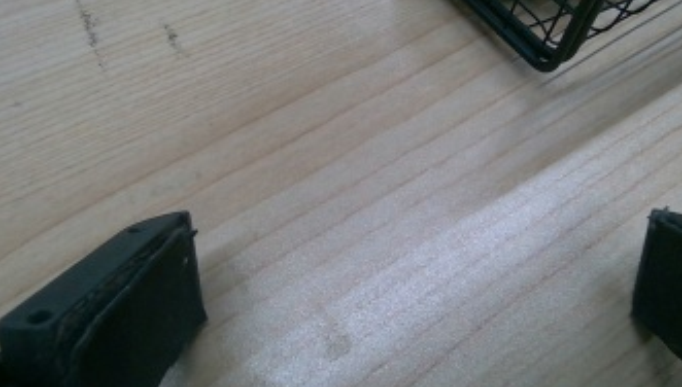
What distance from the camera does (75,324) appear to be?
56 millimetres

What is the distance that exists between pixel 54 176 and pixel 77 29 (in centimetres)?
5.1

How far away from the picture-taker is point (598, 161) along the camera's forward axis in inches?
4.31

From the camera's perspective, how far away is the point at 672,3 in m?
0.134

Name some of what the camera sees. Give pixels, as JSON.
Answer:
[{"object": "basket", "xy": [551, 25]}]

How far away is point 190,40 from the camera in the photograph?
0.136 metres

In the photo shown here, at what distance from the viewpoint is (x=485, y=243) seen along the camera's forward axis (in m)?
0.101

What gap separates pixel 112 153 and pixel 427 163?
3.18 inches

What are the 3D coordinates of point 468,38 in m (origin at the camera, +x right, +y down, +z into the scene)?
(0.038, -0.046, 0.131)

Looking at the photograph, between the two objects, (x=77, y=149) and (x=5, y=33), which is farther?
(x=5, y=33)

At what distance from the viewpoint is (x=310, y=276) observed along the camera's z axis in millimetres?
101

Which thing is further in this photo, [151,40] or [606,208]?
[151,40]

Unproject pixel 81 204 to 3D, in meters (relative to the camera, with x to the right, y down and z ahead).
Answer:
(-0.063, 0.003, 0.112)

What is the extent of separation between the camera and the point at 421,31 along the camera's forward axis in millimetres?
133

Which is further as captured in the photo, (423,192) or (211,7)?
(211,7)

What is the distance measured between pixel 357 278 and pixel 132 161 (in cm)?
6.5

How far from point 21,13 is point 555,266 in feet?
0.554

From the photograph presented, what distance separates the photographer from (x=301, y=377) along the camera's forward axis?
91 millimetres
